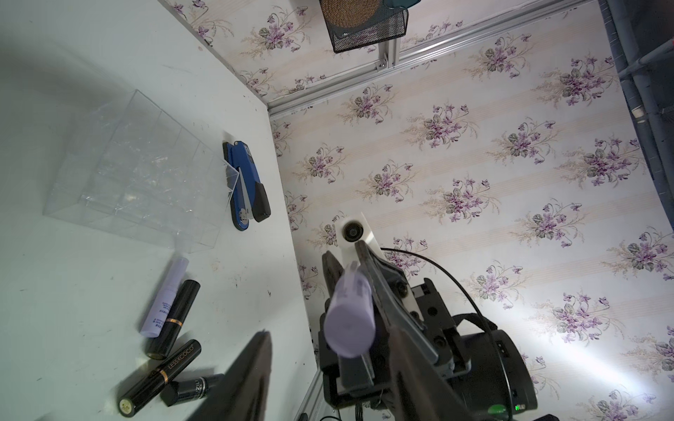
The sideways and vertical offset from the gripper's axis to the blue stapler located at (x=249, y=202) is 15.1 cm to the left and 9.8 cm down.
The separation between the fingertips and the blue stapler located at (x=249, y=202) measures 37.1 cm.
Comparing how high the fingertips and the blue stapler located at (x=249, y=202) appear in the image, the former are lower.
